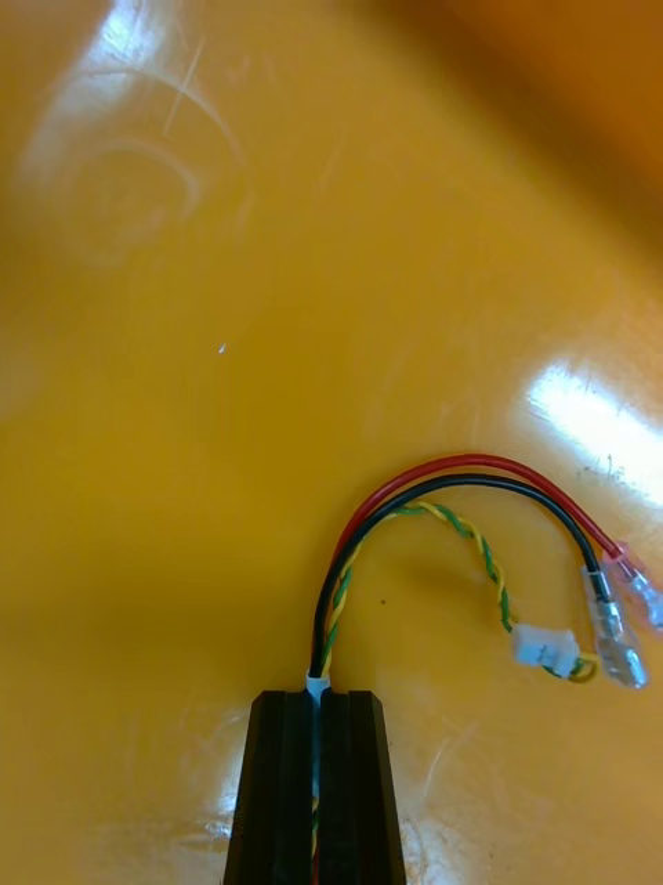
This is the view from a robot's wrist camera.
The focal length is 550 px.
the small white plug seen at (560,653) estimated length: 1.3 cm
camera range to the small white plug seen at (560,653): 9.9 cm
